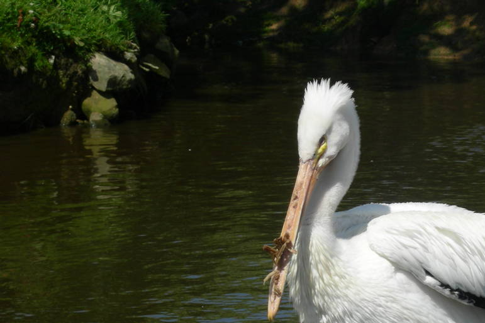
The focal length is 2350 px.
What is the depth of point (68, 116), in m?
12.755
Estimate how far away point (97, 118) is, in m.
13.505
